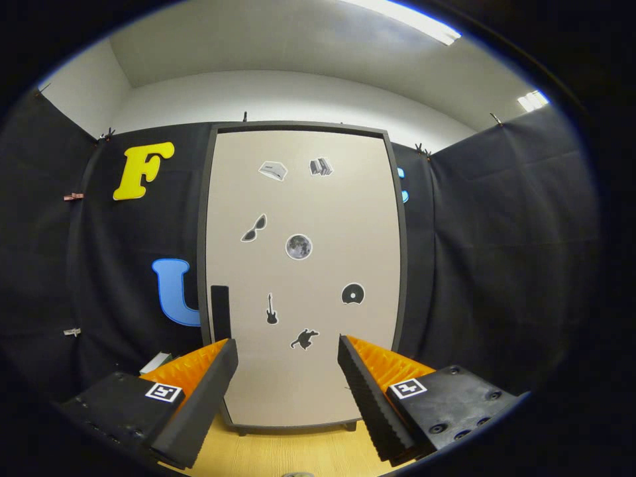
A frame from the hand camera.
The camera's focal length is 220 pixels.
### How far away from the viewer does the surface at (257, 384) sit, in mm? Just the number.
309

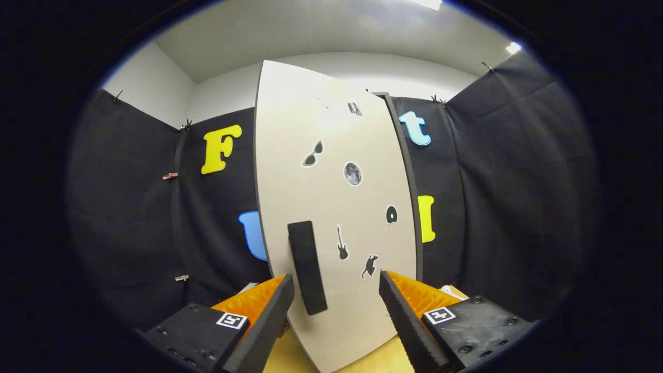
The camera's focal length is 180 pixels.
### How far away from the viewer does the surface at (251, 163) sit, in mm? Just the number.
820

